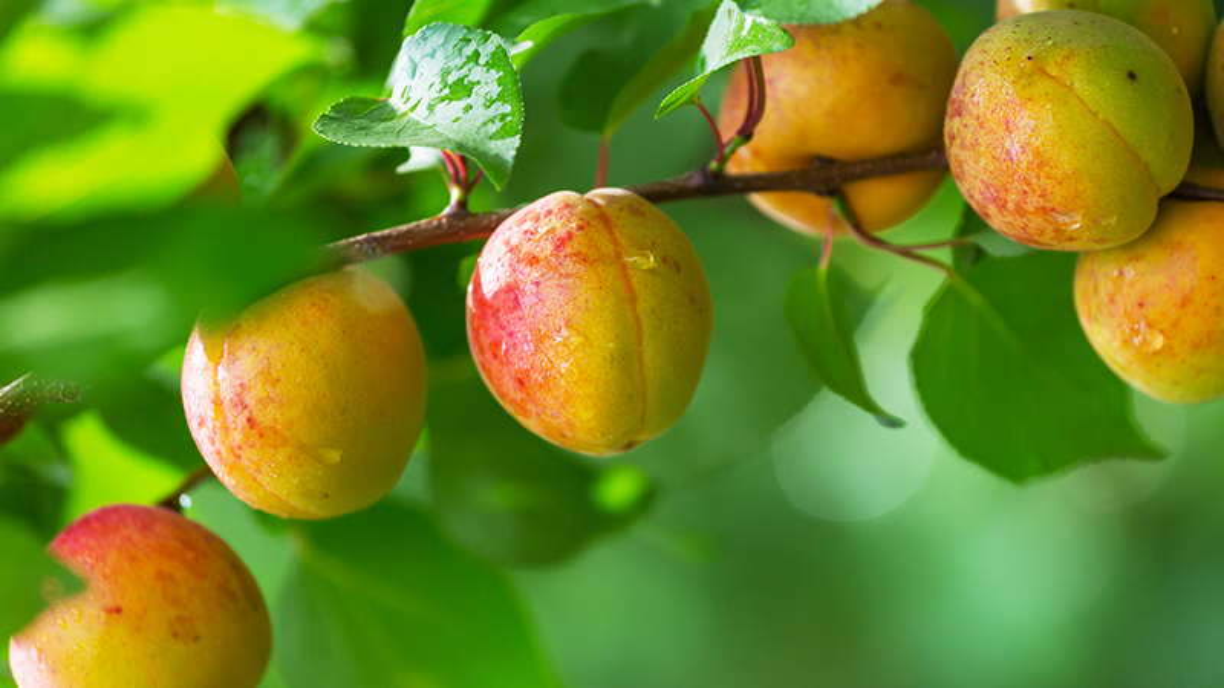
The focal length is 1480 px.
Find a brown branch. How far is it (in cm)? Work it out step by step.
Location: (654, 191)
Edge pixels: (328, 246), (943, 155)
Apparent size = √((943 - 328)² + (246 - 155)²) = 622 px
True size ≈ 11.6 cm
Depth = focal length × true size / apparent size = 1480 × 11.6 / 622 = 27.6 cm
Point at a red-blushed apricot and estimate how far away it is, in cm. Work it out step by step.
Location: (589, 320)
Edge pixels: (565, 191), (617, 451)
Apparent size = √((617 - 565)² + (451 - 191)²) = 265 px
True size ≈ 4.3 cm
Depth = focal length × true size / apparent size = 1480 × 4.3 / 265 = 24.0 cm
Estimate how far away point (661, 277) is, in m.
0.240
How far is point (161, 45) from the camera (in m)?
0.239
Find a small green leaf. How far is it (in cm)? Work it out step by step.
Location: (1021, 373)
Edge pixels: (947, 282), (1091, 459)
Apparent size = √((1091 - 947)² + (459 - 282)²) = 228 px
True size ≈ 4.8 cm
Depth = focal length × true size / apparent size = 1480 × 4.8 / 228 = 31.2 cm
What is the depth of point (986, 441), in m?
0.313
